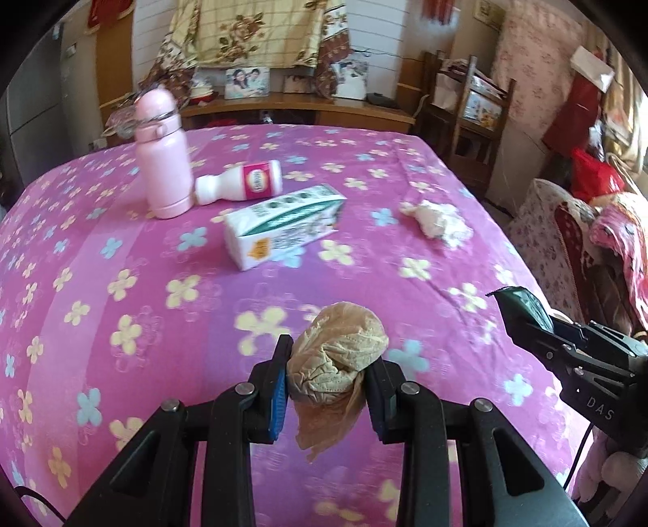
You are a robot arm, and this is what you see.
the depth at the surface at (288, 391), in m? 0.091 metres
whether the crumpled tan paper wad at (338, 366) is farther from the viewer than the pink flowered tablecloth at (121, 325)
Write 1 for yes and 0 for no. 0
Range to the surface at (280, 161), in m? 0.397 metres
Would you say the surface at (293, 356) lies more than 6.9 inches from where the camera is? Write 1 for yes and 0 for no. 0
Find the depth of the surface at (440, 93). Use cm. 106.4 centimetres
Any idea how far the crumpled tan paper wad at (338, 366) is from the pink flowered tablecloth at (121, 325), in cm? 20.9 centimetres
